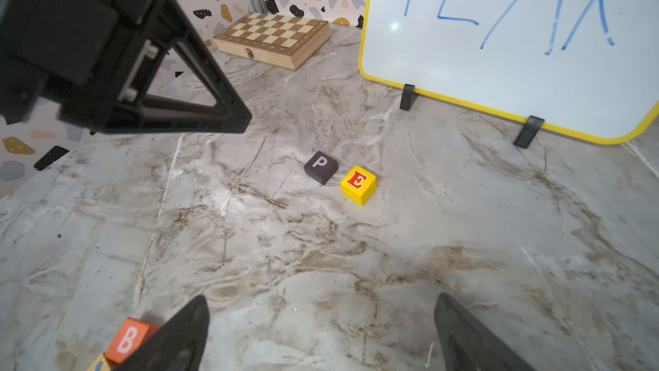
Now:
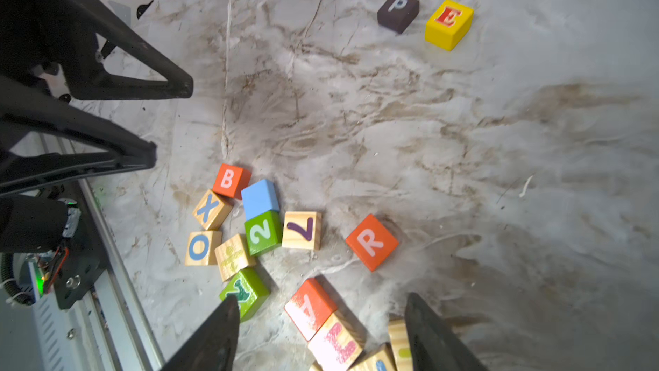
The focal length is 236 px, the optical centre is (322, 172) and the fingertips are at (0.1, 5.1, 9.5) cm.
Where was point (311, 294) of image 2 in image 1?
out of view
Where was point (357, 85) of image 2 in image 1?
[283, 230]
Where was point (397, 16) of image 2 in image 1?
[320, 171]
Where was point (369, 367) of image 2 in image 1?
out of view
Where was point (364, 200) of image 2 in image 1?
[279, 369]
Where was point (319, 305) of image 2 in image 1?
out of view
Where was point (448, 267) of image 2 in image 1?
out of view
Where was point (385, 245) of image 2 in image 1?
out of view
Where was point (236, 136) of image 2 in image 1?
[154, 278]
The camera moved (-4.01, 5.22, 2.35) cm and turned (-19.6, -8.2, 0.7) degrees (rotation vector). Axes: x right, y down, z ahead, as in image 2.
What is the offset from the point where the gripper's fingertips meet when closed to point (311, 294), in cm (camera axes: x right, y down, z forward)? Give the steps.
Match in image 1: out of view, so can't triangulate
Depth by eye ≈ 18.2 cm
Right of the camera ≈ -0.8 cm
Down from the camera ≈ 8.8 cm
Offset = (right, down, depth) - fingertips = (-0.8, 8.8, 18.2) - (0.1, 5.1, 9.5) = (-0.9, 3.7, 8.7) cm
Between the fingers? no
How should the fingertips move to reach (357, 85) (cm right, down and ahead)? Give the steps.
Match in image 1: (283, 230)
Lens distortion: small, but non-square pixels can throw off triangulation
Depth by eye ≈ 24.2 cm
Right of the camera ≈ 3.6 cm
Down from the camera ≈ -8.3 cm
Offset = (right, down, depth) - fingertips = (3.6, -8.3, 24.2) - (0.1, 5.1, 9.5) = (3.5, -13.4, 14.7) cm
Between the fingers? no
